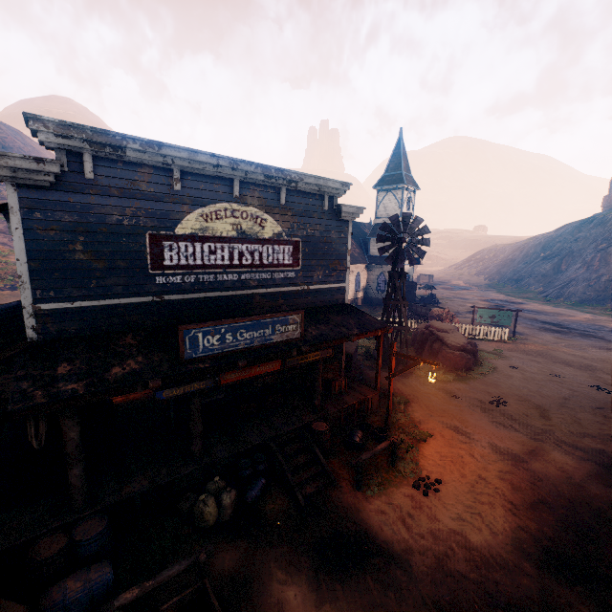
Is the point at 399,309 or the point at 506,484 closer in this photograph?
the point at 506,484

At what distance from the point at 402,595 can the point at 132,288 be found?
8962 millimetres

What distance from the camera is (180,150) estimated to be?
7.79 meters

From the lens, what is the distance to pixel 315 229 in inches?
444

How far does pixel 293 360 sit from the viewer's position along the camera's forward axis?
9.06 meters

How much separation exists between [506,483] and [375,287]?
1122 inches

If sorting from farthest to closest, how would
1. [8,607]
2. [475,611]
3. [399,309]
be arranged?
[399,309]
[475,611]
[8,607]

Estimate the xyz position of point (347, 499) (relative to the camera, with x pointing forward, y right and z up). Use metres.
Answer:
(8.09, 1.10, -5.12)

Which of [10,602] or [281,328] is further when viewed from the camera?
[281,328]

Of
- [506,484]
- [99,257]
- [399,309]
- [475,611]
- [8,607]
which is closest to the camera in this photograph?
[8,607]

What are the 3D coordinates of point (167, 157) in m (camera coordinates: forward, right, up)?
(7.74, -3.49, 3.76)

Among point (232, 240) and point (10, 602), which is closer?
point (10, 602)

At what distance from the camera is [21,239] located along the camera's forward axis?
21.2ft

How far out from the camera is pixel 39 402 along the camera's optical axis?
530 centimetres

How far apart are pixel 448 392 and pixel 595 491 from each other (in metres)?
6.06

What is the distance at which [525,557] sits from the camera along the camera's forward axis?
669 cm

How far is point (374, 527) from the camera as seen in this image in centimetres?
730

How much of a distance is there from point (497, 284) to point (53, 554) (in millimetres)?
68921

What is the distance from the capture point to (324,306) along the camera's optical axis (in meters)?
12.0

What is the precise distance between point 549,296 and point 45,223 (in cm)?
5549

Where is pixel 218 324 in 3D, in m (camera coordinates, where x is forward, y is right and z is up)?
(7.37, -2.11, -0.45)

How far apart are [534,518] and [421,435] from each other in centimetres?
361

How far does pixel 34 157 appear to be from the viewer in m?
6.12
